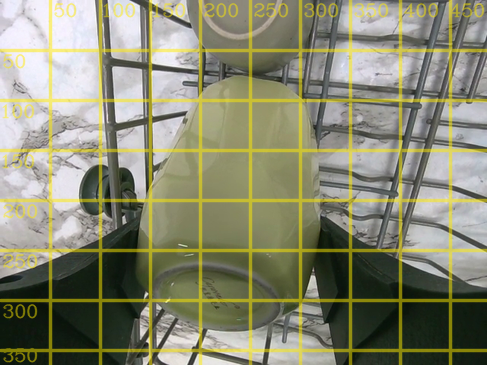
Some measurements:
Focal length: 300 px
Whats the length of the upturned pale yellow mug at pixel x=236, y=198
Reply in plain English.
I make the upturned pale yellow mug at pixel x=236, y=198 about 11.0cm.
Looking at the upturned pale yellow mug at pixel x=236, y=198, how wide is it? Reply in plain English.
6.5cm, roughly.
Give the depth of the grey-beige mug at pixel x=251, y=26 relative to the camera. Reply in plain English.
13.6cm or so.
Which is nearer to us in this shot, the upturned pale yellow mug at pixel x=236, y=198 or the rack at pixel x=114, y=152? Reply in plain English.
The upturned pale yellow mug is the nearer one.
